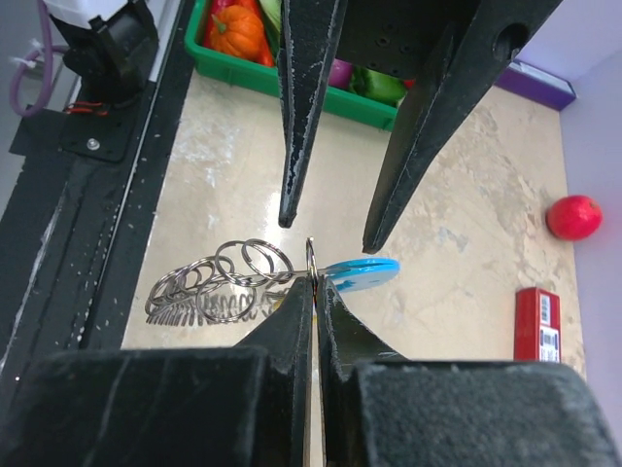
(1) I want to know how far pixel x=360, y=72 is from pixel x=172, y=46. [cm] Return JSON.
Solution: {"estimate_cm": 27}
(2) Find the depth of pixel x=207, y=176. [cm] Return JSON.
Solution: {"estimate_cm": 51}
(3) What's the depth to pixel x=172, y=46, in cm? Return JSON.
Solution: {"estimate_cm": 55}
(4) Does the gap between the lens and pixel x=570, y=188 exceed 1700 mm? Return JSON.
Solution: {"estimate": false}
